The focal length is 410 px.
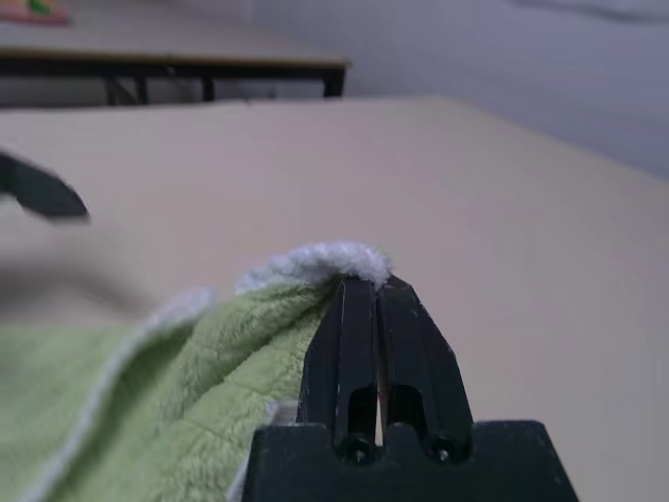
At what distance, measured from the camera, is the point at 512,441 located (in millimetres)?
65

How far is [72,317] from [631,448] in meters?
0.38

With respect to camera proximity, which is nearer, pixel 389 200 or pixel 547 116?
pixel 389 200

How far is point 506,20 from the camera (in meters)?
1.19

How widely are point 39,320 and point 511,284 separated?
0.40 metres

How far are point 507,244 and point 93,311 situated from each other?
428 millimetres

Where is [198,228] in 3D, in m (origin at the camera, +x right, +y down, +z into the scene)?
(-0.127, -0.023, 0.397)

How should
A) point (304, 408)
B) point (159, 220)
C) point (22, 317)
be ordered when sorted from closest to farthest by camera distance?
point (304, 408) < point (22, 317) < point (159, 220)

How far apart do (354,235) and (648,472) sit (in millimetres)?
293

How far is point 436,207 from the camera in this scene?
541 mm

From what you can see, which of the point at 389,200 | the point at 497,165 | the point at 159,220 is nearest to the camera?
the point at 159,220

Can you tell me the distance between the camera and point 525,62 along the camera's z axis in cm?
117.4

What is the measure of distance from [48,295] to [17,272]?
3.9cm

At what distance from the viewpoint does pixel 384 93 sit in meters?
1.61

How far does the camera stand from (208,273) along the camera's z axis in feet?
1.12

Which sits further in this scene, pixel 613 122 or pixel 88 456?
pixel 613 122

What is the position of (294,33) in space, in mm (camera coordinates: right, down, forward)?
(-171, -1033, 1944)

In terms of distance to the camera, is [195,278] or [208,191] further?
[208,191]

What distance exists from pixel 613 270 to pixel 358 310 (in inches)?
19.64

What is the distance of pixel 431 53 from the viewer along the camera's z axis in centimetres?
140.8

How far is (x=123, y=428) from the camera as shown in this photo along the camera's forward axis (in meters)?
0.20

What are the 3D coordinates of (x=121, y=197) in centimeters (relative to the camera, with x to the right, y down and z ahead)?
(-21.4, -5.7, 42.2)

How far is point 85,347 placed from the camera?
0.25m
